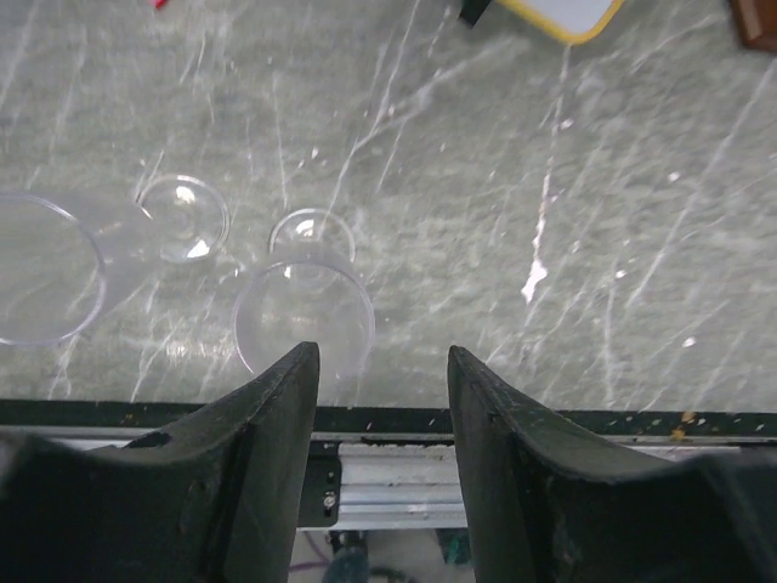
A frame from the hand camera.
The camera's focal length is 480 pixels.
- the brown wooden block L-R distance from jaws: right 0.283m
